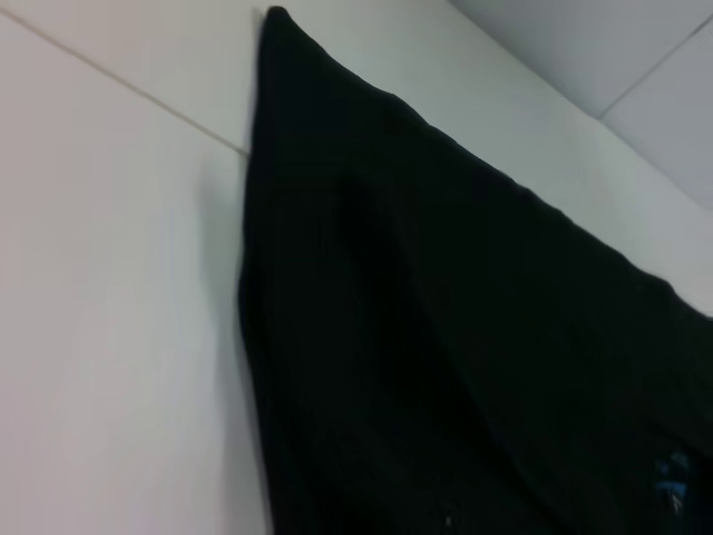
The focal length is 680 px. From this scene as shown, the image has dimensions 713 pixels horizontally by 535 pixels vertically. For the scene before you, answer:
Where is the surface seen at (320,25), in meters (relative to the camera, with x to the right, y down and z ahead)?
(-0.021, -0.180, 0.497)

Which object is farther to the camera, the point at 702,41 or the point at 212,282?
the point at 702,41

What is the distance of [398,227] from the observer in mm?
349

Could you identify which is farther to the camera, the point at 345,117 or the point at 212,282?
the point at 345,117

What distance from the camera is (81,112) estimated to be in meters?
0.264

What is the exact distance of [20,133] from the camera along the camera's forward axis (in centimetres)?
23.7

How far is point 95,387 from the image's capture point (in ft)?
0.631

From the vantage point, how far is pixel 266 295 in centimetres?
25.9

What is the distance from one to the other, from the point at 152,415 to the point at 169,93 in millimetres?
170

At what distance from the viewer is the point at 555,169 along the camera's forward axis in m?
0.661

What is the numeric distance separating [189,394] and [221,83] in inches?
7.58

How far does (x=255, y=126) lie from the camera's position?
1.123 ft

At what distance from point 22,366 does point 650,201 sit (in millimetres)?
813

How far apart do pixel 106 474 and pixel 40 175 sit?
107 millimetres

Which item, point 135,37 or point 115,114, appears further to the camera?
point 135,37

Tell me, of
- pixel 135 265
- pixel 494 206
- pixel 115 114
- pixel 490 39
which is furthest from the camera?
pixel 490 39

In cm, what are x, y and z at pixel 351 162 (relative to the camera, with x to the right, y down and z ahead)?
(0.2, -6.2, 38.1)

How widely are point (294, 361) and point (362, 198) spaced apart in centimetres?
13.3

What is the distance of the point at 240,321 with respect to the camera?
0.809 feet

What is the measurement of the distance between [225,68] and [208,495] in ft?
0.790

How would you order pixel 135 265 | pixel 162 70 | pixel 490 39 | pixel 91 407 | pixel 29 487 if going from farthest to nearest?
pixel 490 39 > pixel 162 70 > pixel 135 265 > pixel 91 407 > pixel 29 487

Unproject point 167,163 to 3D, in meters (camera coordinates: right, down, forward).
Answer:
(-0.074, -0.044, 0.278)

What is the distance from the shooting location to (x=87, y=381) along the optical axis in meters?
0.192
